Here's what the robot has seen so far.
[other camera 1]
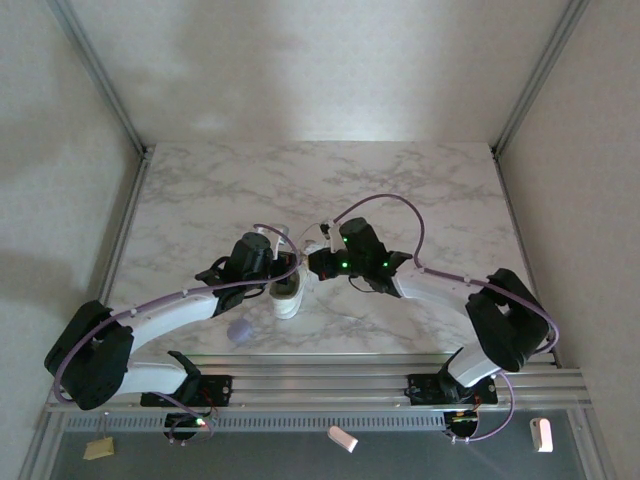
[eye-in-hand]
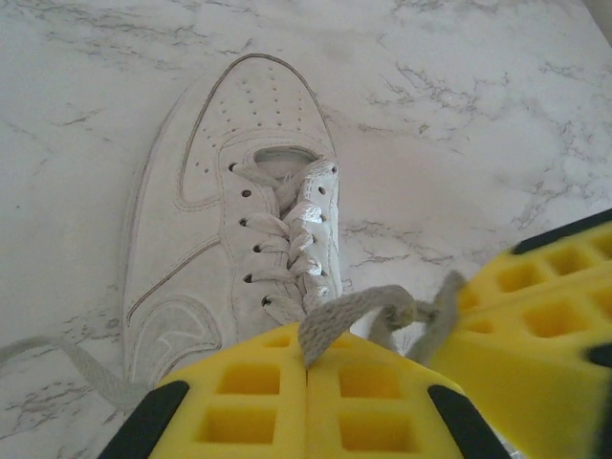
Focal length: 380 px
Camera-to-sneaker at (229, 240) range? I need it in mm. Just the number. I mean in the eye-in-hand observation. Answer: 137
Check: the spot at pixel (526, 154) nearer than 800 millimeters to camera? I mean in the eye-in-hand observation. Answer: Yes.
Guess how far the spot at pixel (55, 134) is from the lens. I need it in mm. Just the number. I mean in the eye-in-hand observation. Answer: 189
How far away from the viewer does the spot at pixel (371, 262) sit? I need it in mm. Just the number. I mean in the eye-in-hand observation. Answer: 238
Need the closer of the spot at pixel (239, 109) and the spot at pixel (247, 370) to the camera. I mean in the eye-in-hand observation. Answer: spot at pixel (247, 370)
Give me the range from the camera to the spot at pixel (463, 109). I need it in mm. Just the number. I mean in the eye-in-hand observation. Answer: 330
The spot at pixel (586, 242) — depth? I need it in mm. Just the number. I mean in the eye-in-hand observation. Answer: 94
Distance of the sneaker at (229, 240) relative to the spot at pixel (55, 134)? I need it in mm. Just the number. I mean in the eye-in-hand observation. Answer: 123
